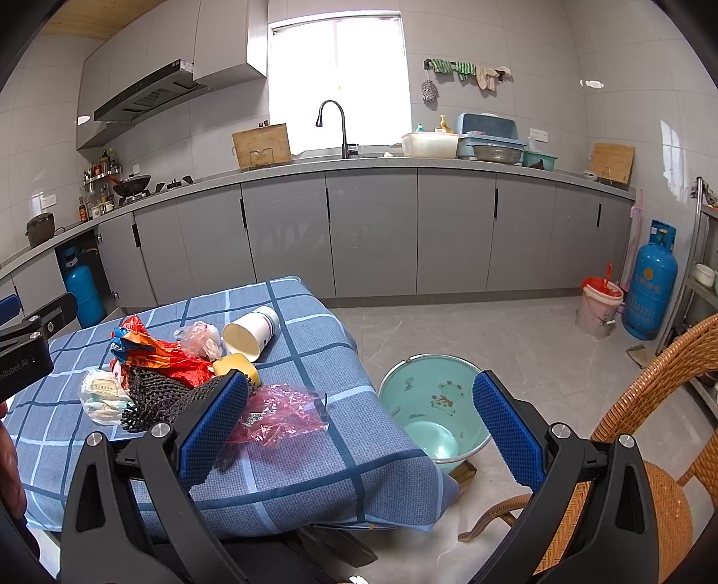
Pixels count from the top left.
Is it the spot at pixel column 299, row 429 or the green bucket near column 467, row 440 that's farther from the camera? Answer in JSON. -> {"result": "green bucket near column 467, row 440"}
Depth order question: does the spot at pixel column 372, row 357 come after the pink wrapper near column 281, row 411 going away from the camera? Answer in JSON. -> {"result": true}
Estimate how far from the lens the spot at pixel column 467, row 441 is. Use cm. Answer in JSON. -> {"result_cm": 51.0}
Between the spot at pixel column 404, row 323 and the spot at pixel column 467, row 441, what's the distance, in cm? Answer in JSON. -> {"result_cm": 87.4}
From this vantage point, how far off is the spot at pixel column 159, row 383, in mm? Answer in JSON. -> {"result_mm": 273}
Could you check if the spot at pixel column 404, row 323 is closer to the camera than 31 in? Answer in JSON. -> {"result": false}
